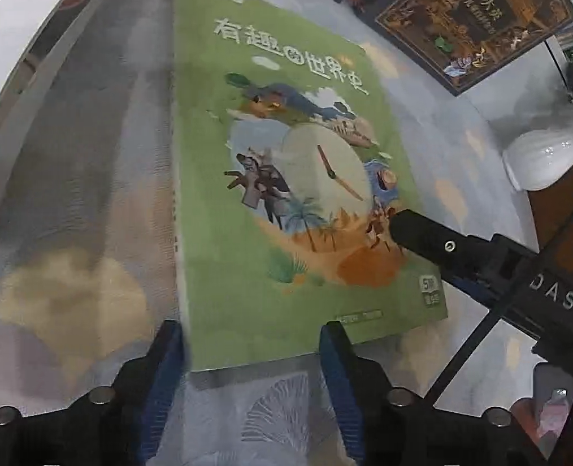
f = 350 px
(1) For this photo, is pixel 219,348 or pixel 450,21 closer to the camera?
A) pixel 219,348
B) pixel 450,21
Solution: A)
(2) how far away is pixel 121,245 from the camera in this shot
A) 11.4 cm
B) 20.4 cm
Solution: A)
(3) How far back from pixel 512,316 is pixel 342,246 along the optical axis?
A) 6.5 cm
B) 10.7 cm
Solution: A)
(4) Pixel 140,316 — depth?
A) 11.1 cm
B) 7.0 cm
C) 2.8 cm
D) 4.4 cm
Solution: A)
